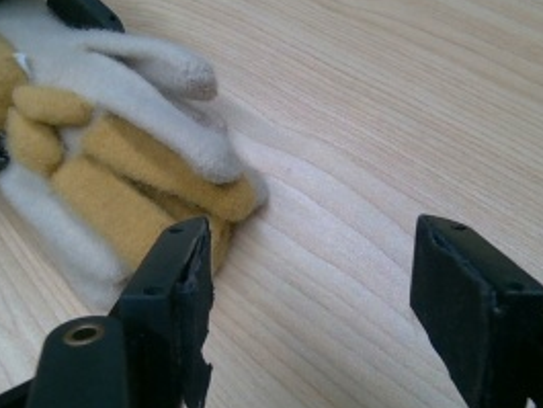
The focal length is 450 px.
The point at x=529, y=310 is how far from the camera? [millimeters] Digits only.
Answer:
69
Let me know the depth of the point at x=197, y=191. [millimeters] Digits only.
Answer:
165
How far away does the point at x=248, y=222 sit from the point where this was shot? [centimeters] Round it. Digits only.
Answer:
18
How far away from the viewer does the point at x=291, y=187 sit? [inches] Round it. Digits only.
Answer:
7
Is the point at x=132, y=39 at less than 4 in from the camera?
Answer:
No.
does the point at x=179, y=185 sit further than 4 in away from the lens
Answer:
Yes.
